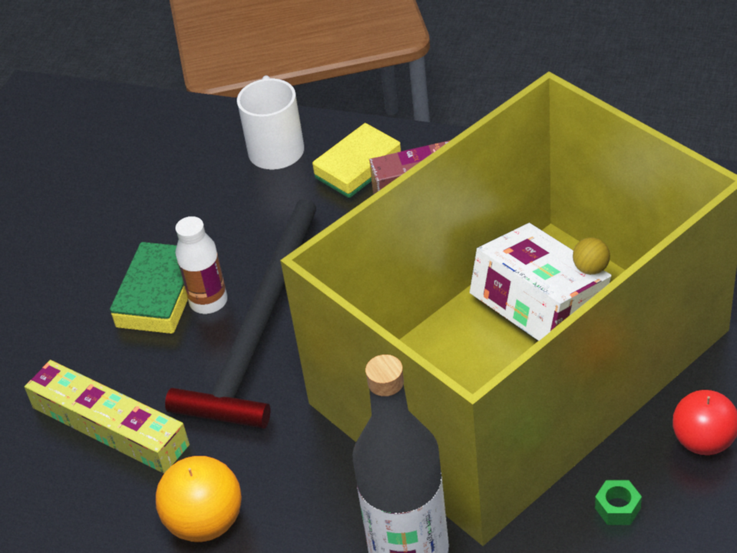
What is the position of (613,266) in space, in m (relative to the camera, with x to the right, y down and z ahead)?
(0.277, -0.012, 1.668)

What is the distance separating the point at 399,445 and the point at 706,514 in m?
0.37

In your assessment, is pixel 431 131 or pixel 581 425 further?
pixel 431 131

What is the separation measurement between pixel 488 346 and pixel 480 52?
1.79 metres

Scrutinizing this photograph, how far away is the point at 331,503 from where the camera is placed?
148.3 cm

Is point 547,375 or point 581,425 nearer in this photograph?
point 547,375

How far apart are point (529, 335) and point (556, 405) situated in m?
0.23

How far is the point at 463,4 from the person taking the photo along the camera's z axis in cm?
342.4

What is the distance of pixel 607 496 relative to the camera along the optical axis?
144.5 centimetres

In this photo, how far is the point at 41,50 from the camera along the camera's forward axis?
3461 millimetres

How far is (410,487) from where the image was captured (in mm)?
1262

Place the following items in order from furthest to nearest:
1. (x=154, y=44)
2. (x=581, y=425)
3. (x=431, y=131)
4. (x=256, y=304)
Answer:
(x=154, y=44), (x=431, y=131), (x=256, y=304), (x=581, y=425)

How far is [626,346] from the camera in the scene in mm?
1432

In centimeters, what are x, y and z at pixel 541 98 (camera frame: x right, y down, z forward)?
(18.6, -19.1, 157.9)

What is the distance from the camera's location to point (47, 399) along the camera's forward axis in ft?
5.15

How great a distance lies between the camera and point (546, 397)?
1.37m

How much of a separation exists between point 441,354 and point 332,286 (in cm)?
18.0
